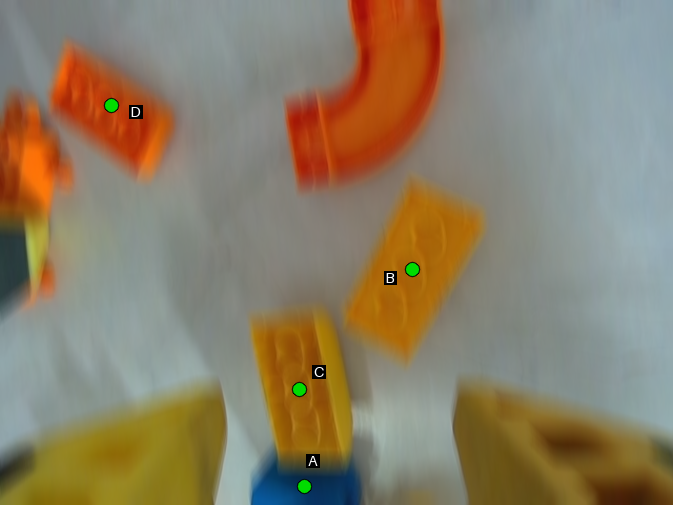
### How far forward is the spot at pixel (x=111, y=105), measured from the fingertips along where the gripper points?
14.1 cm

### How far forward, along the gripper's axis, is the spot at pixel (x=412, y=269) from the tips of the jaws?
7.6 cm

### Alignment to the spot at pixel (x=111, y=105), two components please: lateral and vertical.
left: 10.9 cm, then up: 4.9 cm

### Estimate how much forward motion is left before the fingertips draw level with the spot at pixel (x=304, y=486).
4.7 cm

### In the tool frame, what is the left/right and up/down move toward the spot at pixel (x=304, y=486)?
left: 1.3 cm, then down: 9.6 cm

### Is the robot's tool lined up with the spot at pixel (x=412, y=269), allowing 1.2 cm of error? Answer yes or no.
no

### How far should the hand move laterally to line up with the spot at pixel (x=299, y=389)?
left: 1.5 cm

